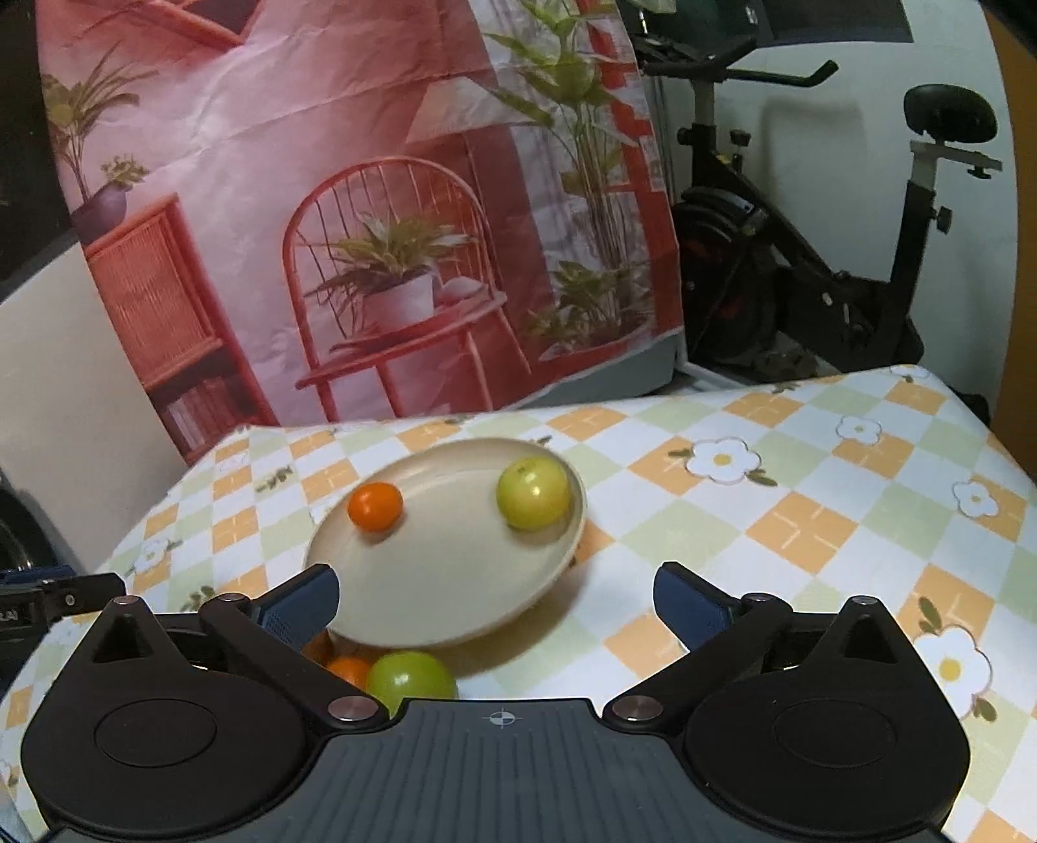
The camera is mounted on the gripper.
Query: Width across the green fruit located at column 535, row 493, please. (Unit: centimeters) Tell me briefly.
Result: It's about 4.8 cm across.
Query: Which has the larger distance to the camera, the green fruit located at column 535, row 493 or the exercise bike located at column 754, row 279? Tell me briefly.
Result: The exercise bike is further.
Query: Please tell me the depth of the orange located at column 376, row 504 as seen from the camera. (Unit: centimeters) Tell me briefly.
Result: Estimated at 34.8 cm.
